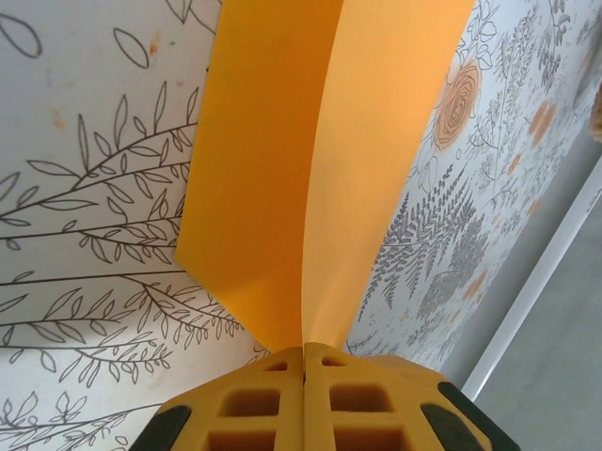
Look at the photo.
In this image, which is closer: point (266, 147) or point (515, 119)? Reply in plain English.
The closer one is point (266, 147).

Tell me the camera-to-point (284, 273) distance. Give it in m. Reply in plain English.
It's 0.081m away.

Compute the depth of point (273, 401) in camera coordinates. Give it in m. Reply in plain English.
Somewhere near 0.072m.

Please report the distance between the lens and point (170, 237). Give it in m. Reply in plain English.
About 0.086m.

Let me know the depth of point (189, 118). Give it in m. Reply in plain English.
0.076m from the camera.

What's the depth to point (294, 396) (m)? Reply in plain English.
Roughly 0.066m.

